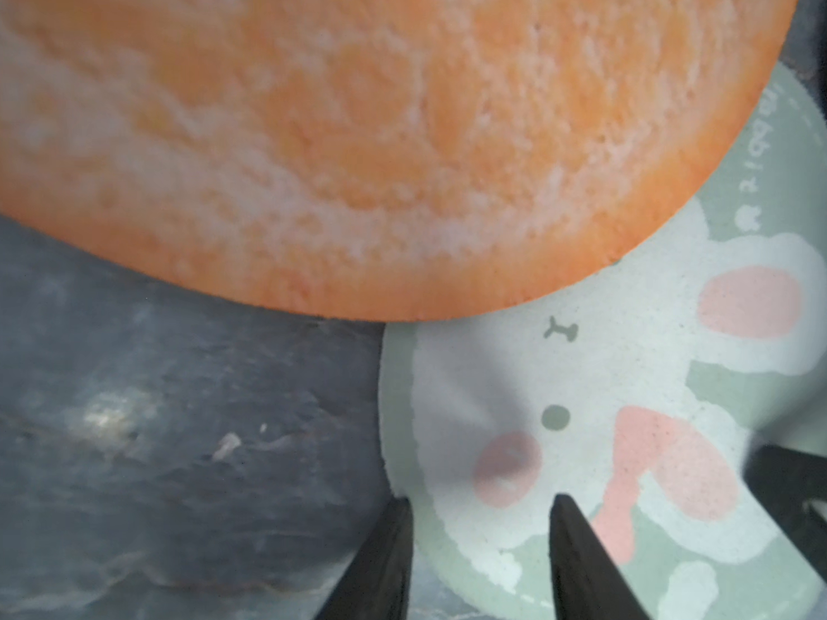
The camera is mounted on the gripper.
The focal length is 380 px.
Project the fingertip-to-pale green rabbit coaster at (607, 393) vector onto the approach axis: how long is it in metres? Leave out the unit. 0.020
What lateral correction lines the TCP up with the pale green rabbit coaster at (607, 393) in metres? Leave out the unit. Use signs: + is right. +0.038
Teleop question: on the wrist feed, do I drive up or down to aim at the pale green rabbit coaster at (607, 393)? up
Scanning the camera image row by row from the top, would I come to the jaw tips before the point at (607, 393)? no
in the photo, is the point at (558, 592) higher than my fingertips no
